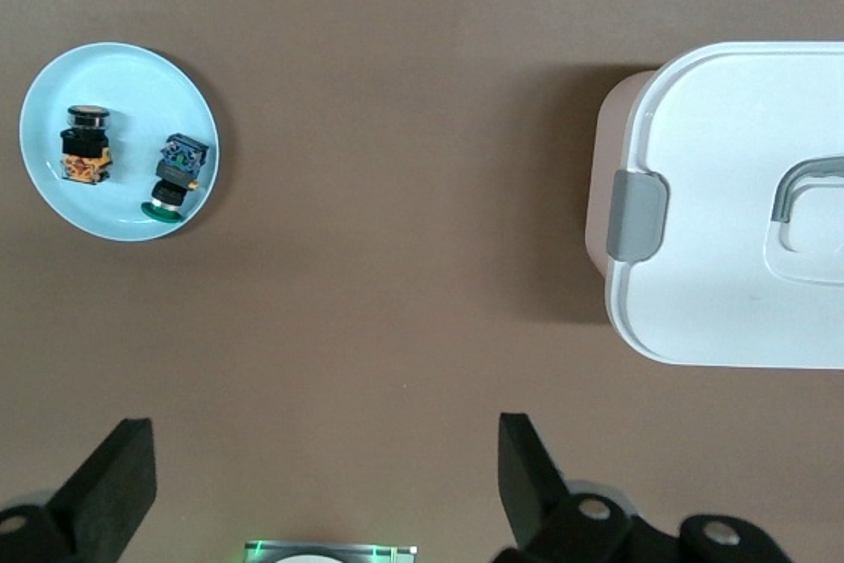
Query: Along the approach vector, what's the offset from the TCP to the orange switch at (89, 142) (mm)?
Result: 368 millimetres or so.
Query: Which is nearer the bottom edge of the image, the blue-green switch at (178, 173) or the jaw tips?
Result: The jaw tips are closer to the bottom edge than the blue-green switch at (178, 173).
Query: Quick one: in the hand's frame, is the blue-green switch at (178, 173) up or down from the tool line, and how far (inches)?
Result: Shift 2.4 inches up.
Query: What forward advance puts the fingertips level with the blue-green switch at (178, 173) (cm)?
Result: 37.3 centimetres forward.
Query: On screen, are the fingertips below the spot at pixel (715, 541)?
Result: No.
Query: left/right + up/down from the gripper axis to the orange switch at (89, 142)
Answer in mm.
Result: Shift 241 millimetres to the left and 90 millimetres up.
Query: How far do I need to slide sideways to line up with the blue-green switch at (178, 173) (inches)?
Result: Maybe 6.4 inches to the left.
